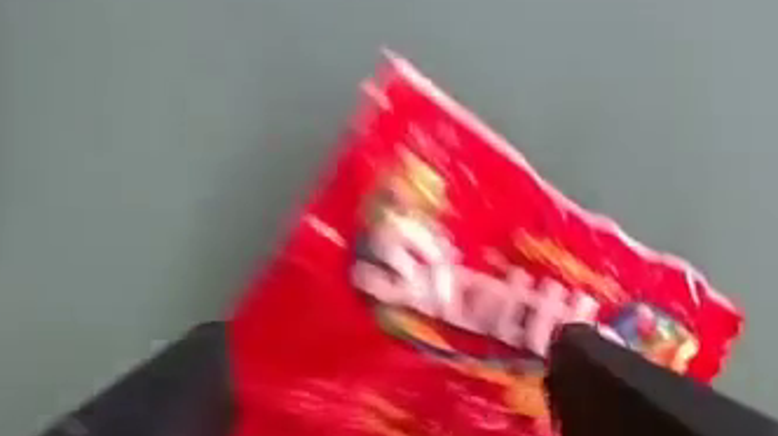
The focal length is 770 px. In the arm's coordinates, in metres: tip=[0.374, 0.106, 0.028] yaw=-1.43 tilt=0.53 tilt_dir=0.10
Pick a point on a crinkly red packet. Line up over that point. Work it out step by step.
Crinkly red packet: pixel (444, 259)
Where the gripper would land: (399, 371)
Gap right in the image: about 0.007 m
Gap up in the image: about 0.017 m
Image right, in the arm's axes = (cos(yaw), sin(yaw)) = (cos(-1.43), sin(-1.43)) = (0.140, -0.990)
Image up, in the arm's axes = (-sin(yaw), cos(yaw)) = (0.990, 0.140)
Move = gap right * image right + gap up * image up = 0.007 * (0.140, -0.990) + 0.017 * (0.990, 0.140) = (0.018, -0.005) m
New position = tip + move = (0.374, 0.106) + (0.018, -0.005) = (0.392, 0.101) m
Length of the move = sqrt(0.018^2 + (-0.005)^2) = 0.019 m
Lined up to begin with (within 0.02 m)? 0.019 < 0.02, so yes
